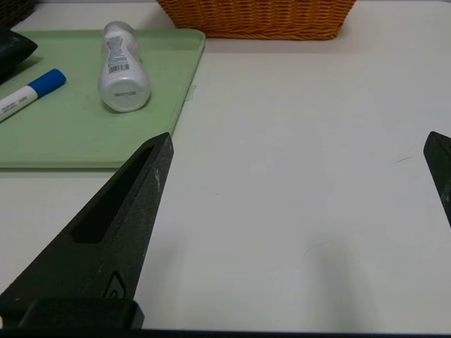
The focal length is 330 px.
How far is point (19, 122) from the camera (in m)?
0.31
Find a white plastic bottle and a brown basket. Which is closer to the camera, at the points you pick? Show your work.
White plastic bottle: pixel (125, 87), depth: about 30.2 cm
Brown basket: pixel (263, 5), depth: about 40.9 cm
Comparison: 30.2 < 40.9
Closer: white plastic bottle
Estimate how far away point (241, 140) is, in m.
0.29
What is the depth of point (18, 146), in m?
0.28
